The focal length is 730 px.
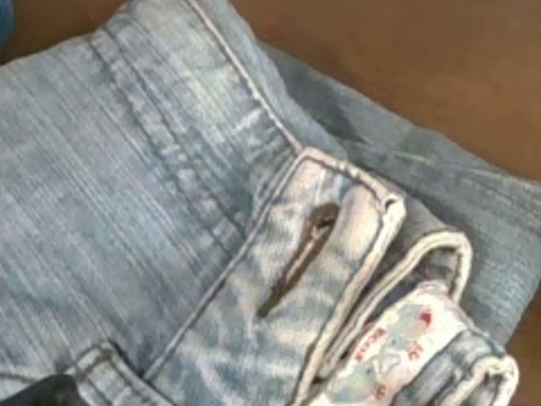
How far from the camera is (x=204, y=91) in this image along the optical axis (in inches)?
8.76

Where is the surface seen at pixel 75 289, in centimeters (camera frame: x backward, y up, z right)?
(-20.2, -2.1, -4.7)

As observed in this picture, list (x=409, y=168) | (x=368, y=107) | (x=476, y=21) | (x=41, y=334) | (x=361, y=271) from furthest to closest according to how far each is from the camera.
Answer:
(x=476, y=21) > (x=368, y=107) > (x=409, y=168) > (x=41, y=334) > (x=361, y=271)

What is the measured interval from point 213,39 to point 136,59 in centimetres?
2.3

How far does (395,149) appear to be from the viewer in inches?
9.35

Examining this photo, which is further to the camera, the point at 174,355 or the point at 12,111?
the point at 12,111

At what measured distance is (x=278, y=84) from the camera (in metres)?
0.230

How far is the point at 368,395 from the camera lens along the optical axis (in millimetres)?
164

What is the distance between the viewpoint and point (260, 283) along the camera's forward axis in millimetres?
182

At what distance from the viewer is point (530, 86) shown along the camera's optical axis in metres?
0.300

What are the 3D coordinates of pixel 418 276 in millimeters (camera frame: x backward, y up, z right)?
(-176, -18, 36)

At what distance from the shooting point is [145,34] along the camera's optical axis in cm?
23.2

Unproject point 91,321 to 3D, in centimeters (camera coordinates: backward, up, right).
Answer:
(-19.7, -2.9, -4.2)

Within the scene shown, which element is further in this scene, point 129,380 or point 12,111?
point 12,111

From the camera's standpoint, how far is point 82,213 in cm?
21.2

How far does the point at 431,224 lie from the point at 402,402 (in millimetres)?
43

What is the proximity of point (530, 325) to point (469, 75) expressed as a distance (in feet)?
0.396

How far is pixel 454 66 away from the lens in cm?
30.7

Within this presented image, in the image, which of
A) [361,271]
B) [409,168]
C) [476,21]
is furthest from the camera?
[476,21]

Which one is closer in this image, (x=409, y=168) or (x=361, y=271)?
(x=361, y=271)

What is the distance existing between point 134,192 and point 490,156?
0.136 meters

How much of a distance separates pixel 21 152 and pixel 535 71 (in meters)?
0.206
